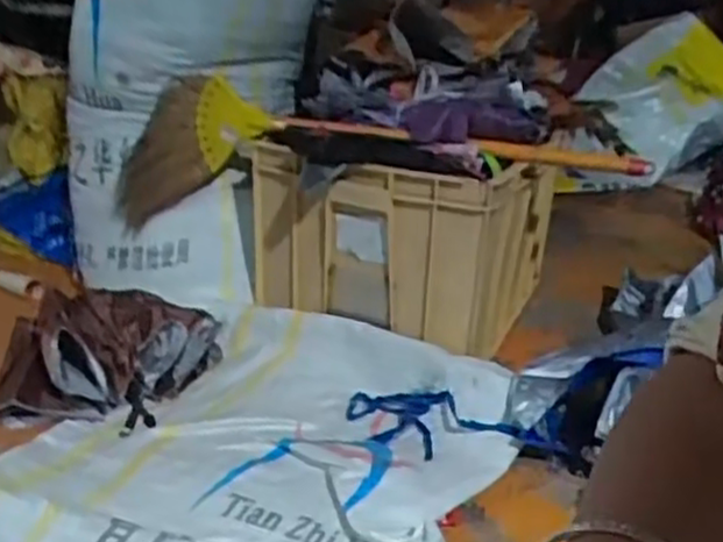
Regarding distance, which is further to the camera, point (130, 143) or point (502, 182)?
point (130, 143)

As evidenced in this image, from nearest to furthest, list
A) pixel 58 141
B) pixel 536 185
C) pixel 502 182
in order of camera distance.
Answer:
pixel 502 182 → pixel 536 185 → pixel 58 141

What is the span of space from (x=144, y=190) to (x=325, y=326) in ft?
1.289

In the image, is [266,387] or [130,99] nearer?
[266,387]

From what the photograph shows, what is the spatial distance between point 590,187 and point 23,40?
5.080 feet

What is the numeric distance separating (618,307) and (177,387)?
2.654 feet

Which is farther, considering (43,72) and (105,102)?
(43,72)

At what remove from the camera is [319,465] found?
1122mm

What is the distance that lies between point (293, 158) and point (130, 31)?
0.411m

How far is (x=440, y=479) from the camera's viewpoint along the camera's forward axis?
1.098m

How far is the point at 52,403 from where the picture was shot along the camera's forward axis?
1.240 meters

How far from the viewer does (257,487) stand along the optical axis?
110.0 centimetres

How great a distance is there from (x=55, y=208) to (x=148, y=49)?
1.883ft

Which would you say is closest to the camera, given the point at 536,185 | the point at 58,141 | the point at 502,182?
the point at 502,182

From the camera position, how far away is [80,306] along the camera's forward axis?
1.325m

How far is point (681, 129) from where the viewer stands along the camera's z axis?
231.3 centimetres

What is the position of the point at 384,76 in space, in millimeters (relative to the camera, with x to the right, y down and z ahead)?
(42, -351, 1496)

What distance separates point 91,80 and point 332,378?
2.235 ft

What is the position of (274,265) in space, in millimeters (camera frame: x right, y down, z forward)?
(-143, -9, 1368)

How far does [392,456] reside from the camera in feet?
3.647

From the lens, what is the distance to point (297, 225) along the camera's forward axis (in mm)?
1335

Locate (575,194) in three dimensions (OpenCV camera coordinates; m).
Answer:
(0.560, -0.199, 2.160)

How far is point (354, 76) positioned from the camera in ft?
4.937
